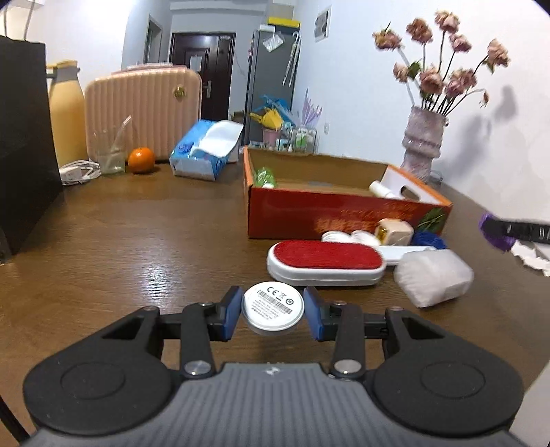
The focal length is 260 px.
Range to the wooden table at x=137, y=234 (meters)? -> 0.305 m
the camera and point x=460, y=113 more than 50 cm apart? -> Yes
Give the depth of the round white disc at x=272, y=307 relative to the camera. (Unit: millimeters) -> 135 mm
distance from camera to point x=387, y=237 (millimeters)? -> 313 mm
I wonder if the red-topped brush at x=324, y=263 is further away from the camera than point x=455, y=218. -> No
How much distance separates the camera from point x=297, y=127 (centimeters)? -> 218.2 cm
